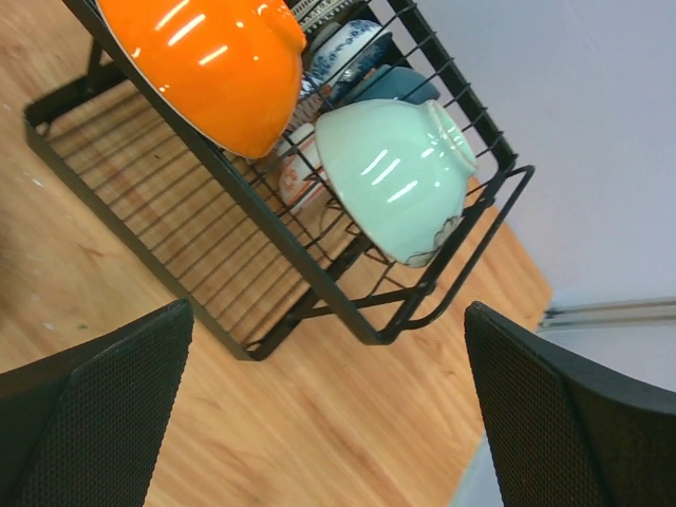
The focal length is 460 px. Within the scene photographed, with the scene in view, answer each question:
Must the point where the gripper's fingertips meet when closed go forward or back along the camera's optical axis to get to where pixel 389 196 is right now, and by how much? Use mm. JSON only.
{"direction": "forward", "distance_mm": 113}

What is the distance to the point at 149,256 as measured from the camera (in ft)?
1.264

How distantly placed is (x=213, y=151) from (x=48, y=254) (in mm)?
258

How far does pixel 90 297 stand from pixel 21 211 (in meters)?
0.092

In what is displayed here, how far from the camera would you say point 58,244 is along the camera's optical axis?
1.313 feet

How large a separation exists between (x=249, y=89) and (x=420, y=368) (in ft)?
1.536

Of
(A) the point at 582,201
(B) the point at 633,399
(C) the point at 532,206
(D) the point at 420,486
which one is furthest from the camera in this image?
(C) the point at 532,206

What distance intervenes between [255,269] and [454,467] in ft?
1.230

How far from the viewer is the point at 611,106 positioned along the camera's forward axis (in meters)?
0.547

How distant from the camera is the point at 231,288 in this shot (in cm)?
47.7

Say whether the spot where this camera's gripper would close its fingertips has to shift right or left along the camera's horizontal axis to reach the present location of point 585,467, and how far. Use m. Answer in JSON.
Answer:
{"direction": "right", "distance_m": 0.044}

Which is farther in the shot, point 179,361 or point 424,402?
point 424,402

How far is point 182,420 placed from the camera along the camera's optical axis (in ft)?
1.405

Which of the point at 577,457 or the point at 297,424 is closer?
the point at 577,457

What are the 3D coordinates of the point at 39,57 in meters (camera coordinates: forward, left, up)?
(0.419, 0.275, 0.181)

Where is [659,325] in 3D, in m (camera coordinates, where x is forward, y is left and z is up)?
(0.658, -0.476, -0.107)

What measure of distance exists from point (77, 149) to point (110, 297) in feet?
0.462

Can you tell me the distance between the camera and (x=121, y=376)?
0.104m

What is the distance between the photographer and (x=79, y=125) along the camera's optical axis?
42.7cm

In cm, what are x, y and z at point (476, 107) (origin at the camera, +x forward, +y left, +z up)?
(35.2, -10.9, 11.5)

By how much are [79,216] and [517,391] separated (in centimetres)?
41.9

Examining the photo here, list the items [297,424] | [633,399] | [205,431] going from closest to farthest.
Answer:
[633,399] → [205,431] → [297,424]

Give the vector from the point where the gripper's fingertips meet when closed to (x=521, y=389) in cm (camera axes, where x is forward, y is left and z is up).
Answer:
(-4.8, -4.4, -1.2)

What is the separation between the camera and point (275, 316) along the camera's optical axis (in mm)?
495

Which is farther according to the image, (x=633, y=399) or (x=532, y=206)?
(x=532, y=206)

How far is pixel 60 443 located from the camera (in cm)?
8.3

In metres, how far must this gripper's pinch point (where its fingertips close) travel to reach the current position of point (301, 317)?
0.290
